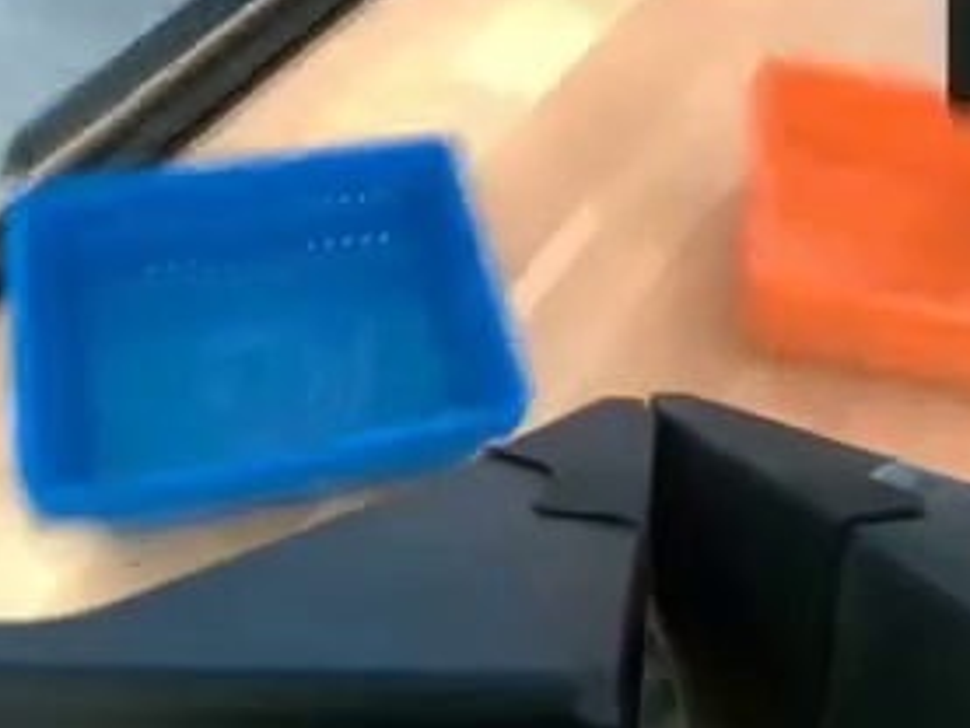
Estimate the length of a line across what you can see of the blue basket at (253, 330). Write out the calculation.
True size ≈ 15.5 cm
Opposite edges: (13, 363), (506, 301)
Size in the image = √((506 − 13)² + (363 − 301)²) = 497 px
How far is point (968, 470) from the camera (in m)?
0.464
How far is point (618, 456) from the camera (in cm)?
8.8
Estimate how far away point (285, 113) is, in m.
0.498
